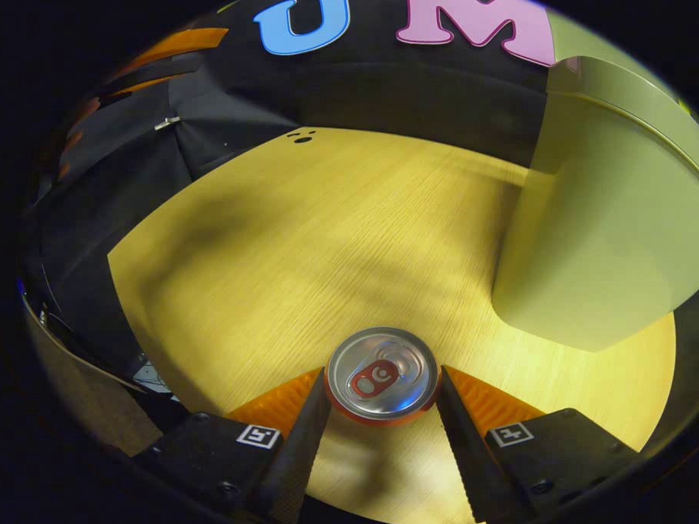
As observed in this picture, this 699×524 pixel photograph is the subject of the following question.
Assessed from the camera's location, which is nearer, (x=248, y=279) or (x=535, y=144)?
(x=248, y=279)

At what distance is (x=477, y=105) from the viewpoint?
1.219 feet

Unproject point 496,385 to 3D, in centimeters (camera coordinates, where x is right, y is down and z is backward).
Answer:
(13.0, 12.8, -16.7)

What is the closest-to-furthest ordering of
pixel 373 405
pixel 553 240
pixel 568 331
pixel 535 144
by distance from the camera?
pixel 373 405, pixel 553 240, pixel 568 331, pixel 535 144

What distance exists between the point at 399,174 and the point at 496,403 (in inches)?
17.36

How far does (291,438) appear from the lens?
6.8 centimetres

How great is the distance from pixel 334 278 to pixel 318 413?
7.37 inches

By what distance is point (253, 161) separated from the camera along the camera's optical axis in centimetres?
56.2

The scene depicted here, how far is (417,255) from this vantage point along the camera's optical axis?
28.8 centimetres

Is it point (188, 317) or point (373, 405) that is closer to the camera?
point (373, 405)

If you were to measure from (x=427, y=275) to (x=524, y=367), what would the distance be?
15.8 centimetres

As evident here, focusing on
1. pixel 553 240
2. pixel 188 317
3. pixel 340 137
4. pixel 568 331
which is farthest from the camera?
pixel 340 137

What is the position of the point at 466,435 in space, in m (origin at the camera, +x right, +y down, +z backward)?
(0.041, 0.075, -0.063)

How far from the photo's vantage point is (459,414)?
0.08 m

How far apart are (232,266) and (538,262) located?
0.34m

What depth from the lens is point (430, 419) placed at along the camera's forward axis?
154mm

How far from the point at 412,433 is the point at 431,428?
0.66 inches

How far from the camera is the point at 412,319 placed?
22.9 cm

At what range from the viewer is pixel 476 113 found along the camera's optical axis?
39.4 centimetres

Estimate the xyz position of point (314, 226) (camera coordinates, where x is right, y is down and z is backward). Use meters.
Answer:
(-0.050, -0.057, -0.344)

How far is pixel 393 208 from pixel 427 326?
211 millimetres

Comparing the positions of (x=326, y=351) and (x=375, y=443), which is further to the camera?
(x=326, y=351)

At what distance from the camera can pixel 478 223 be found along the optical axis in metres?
0.32
